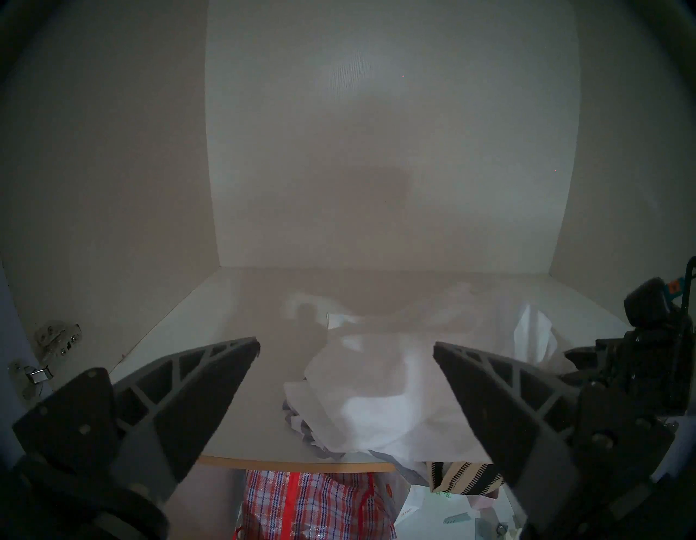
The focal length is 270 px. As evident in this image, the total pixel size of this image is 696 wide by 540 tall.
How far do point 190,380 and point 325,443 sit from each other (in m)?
0.220

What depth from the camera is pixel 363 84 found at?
1.832ft

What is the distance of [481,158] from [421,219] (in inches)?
8.28

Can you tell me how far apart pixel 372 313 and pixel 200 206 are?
0.455 m

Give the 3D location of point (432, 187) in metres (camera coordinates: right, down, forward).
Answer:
(0.218, -0.203, 0.646)

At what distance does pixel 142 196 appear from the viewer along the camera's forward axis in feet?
1.261

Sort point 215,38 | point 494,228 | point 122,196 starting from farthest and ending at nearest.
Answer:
1. point 494,228
2. point 215,38
3. point 122,196

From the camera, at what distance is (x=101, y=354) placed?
0.303m

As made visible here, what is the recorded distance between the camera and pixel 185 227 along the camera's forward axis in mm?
524

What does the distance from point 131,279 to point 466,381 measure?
46.9cm

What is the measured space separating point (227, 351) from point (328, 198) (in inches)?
23.50

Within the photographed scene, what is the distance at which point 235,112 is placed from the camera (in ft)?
1.864

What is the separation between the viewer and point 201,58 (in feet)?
1.645

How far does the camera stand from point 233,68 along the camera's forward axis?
0.533 m

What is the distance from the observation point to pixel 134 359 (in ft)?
1.148

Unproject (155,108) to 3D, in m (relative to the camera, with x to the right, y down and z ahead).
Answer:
(-0.324, -0.273, 0.386)

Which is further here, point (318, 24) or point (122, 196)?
point (318, 24)

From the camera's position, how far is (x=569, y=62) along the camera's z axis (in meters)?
0.521

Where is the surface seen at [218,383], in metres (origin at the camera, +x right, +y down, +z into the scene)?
(-0.041, 0.037, 0.081)

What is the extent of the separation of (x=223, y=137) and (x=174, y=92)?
16.2 centimetres

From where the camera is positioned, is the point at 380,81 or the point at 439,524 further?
the point at 439,524

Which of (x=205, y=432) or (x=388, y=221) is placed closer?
(x=205, y=432)

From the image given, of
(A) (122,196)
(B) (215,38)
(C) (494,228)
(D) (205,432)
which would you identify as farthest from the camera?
(C) (494,228)
